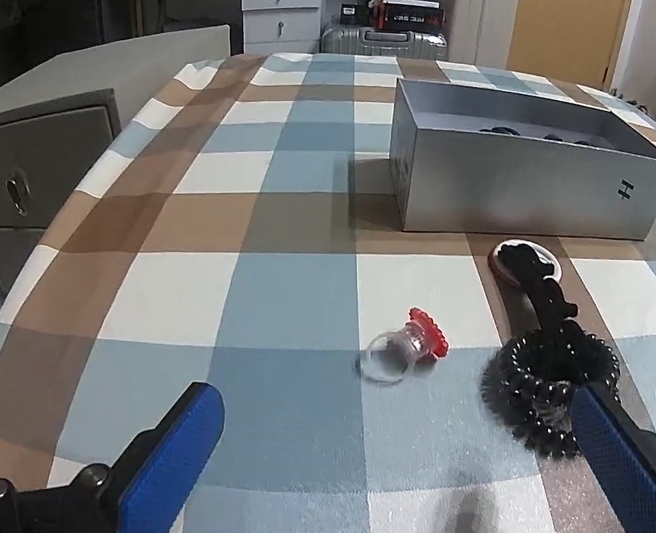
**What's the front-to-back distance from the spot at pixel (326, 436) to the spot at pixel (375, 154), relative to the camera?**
169 mm

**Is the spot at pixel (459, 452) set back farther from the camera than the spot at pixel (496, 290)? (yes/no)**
no

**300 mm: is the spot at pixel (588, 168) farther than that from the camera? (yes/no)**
no

